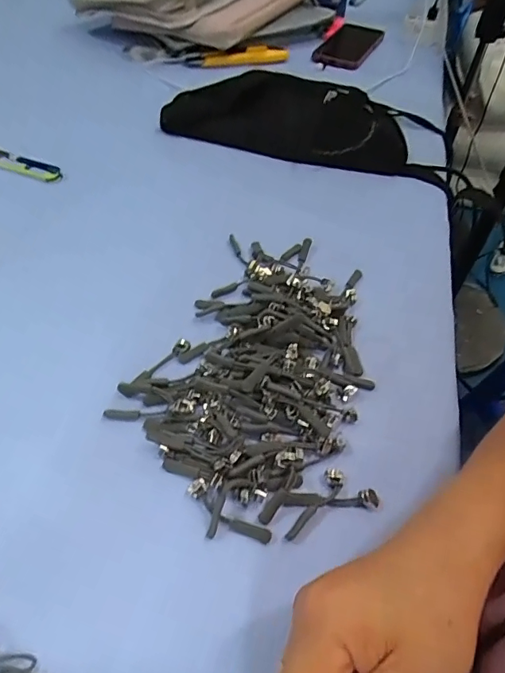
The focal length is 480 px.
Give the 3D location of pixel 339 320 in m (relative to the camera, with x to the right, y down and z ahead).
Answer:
(0.073, -0.014, 0.401)

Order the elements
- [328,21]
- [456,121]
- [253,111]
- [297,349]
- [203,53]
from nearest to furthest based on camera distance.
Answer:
[297,349]
[253,111]
[203,53]
[328,21]
[456,121]

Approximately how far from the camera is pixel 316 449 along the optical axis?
32.6cm

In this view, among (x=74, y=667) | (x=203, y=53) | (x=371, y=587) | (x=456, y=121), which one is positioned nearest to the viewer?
(x=371, y=587)

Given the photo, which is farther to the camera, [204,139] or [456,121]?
[456,121]

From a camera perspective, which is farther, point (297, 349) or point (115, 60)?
point (115, 60)

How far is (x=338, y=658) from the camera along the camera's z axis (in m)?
0.179

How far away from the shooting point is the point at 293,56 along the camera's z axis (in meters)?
0.726

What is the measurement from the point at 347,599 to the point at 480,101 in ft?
5.327

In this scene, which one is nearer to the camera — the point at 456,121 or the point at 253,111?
the point at 253,111

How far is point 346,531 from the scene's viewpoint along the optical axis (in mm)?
296

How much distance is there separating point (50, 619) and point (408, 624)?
19.1 cm

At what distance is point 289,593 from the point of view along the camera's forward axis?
0.275m

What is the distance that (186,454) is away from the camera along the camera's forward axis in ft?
1.047

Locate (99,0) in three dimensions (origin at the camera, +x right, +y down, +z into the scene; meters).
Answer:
(-0.216, -0.474, 0.672)

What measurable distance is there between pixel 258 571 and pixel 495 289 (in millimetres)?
1369

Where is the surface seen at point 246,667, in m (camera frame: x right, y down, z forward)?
(-0.003, 0.173, 0.252)

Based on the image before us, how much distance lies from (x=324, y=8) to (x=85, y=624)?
904 millimetres

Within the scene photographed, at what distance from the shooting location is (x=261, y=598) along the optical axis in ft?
0.895

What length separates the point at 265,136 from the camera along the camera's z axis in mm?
547

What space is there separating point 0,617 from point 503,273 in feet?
5.000

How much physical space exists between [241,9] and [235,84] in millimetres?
282

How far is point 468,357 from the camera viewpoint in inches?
48.16
